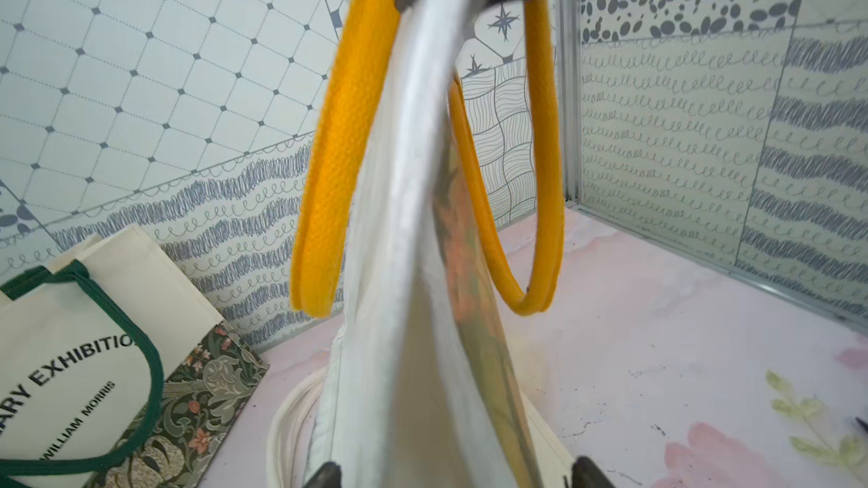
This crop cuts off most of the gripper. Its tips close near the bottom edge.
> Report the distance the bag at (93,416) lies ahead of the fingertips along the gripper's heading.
Roughly 189 millimetres.
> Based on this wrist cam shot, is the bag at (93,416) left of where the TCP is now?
yep
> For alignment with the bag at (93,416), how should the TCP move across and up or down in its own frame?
Left: 356 millimetres, then down: 179 millimetres.
